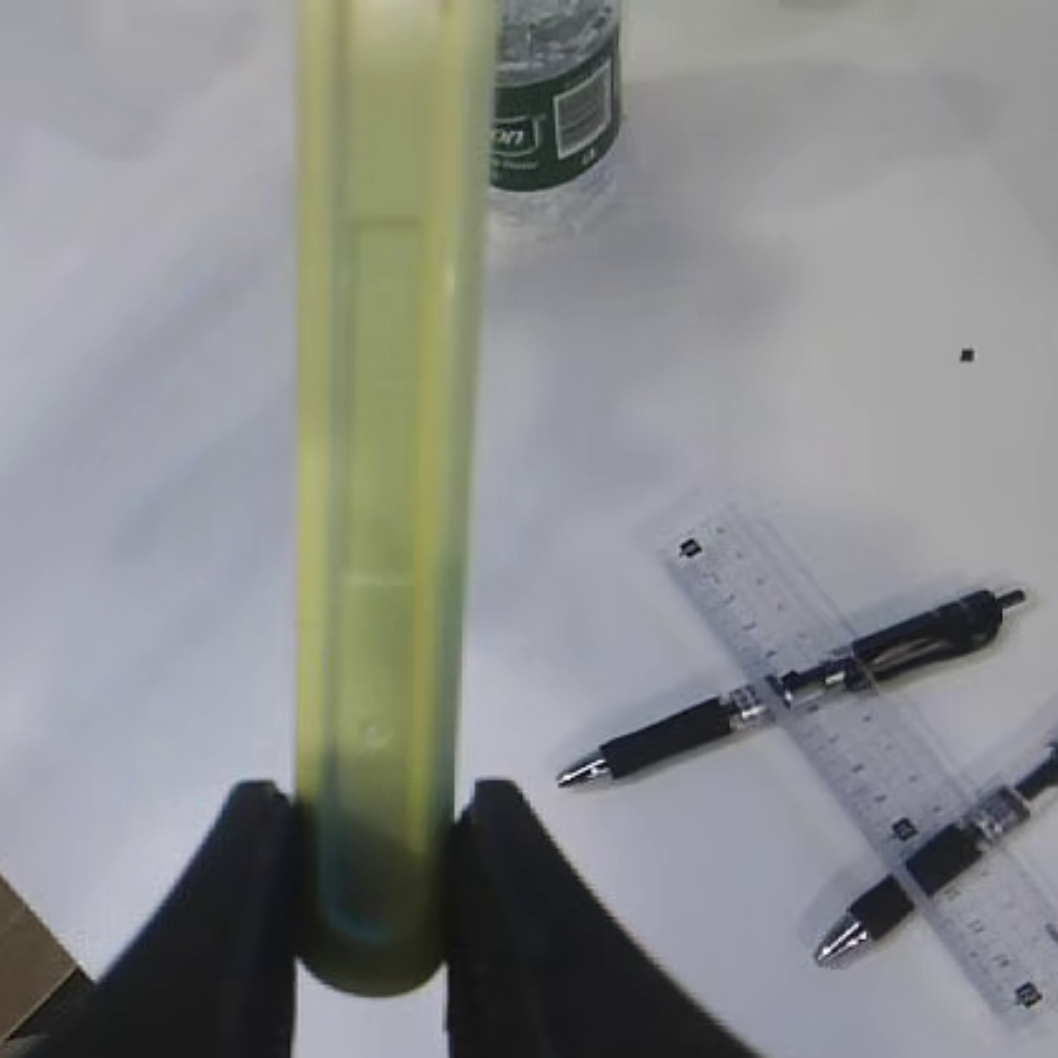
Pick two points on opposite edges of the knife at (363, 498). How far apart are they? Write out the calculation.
True size ≈ 1.4 cm
Edge pixels: (300, 498), (469, 498)
Size in pixels = 469 - 300 = 169 px
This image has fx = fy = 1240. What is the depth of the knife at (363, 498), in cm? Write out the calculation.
Distance from the camera = focal length × true size / size in pixels = 1240 × 1.4 / 169 = 10.3 cm
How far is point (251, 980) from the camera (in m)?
0.082
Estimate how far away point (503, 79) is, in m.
0.366
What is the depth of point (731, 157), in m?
0.440
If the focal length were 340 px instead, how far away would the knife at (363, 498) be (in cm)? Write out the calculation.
Distance from the camera = focal length × true size / size in pixels = 340 × 1.4 / 169 = 2.8 cm
